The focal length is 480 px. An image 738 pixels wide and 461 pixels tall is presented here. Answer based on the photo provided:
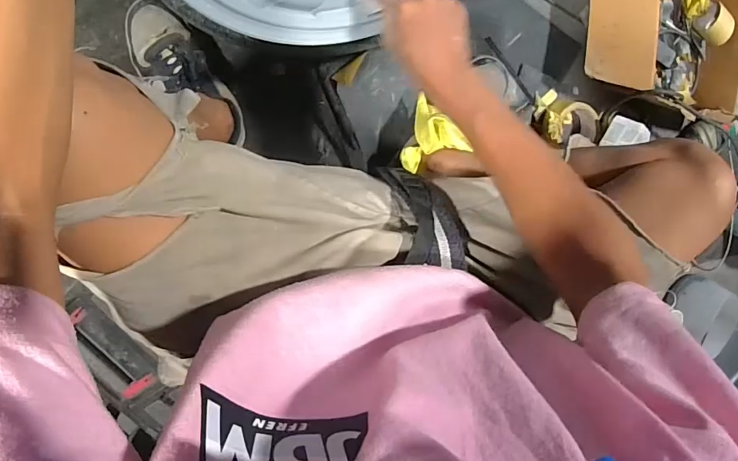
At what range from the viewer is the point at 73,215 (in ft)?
0.770

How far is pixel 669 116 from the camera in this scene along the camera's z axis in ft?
2.935

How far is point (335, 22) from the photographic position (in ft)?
1.495

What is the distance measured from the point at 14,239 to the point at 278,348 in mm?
167

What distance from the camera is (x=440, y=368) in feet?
0.974

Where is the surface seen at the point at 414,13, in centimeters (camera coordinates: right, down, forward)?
(4.6, -19.8, 40.4)

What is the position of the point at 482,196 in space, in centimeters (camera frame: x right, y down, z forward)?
(12.6, -3.7, 51.6)

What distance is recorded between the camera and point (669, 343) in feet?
0.843

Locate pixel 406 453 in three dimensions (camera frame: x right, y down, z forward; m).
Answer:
(0.019, 0.102, 0.200)

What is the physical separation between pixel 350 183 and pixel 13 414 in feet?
1.240

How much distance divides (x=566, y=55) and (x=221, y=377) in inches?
30.32

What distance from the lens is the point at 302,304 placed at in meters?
0.312

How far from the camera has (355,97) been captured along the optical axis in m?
0.691

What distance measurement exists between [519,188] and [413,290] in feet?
0.417

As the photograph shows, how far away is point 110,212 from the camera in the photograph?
0.818ft

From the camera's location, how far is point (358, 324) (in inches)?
13.32
